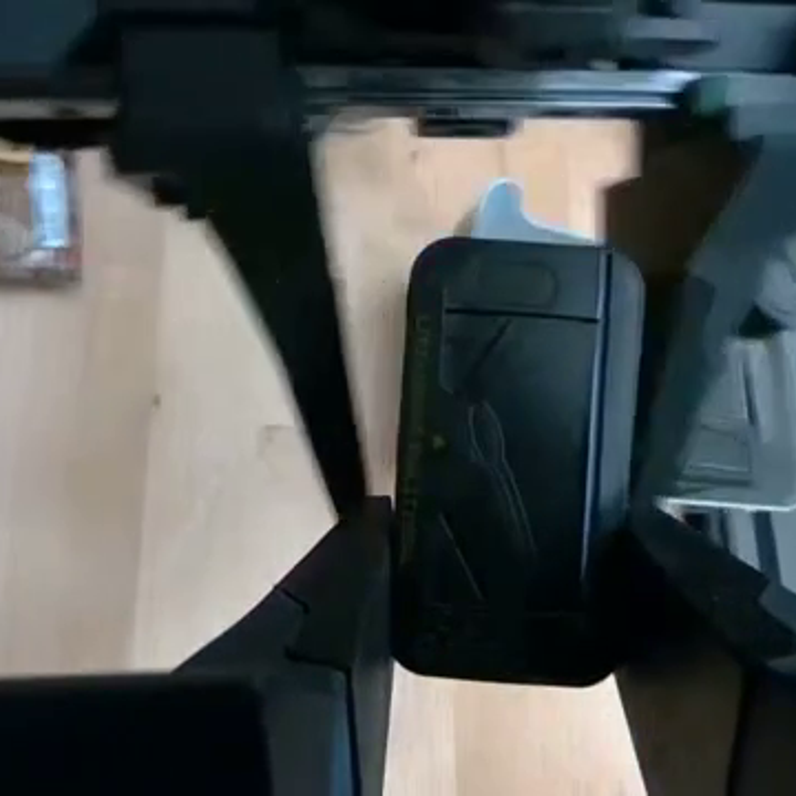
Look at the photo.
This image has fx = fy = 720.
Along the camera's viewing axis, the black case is 9.1 cm out.
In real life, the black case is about 5.7 cm long.
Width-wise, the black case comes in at 2.9 cm.
